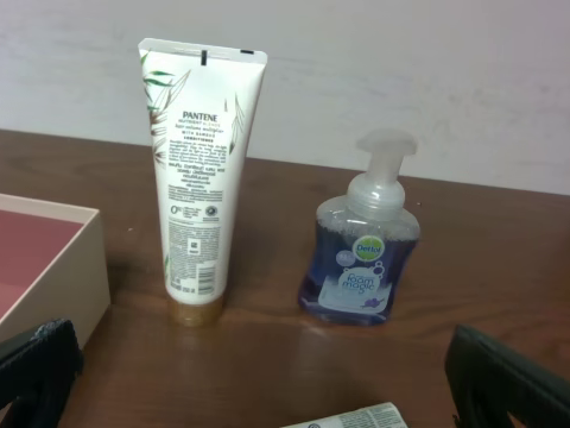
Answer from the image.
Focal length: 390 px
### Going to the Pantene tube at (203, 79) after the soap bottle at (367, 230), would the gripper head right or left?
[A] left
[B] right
[A]

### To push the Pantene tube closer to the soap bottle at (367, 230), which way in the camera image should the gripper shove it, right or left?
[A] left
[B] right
[B]

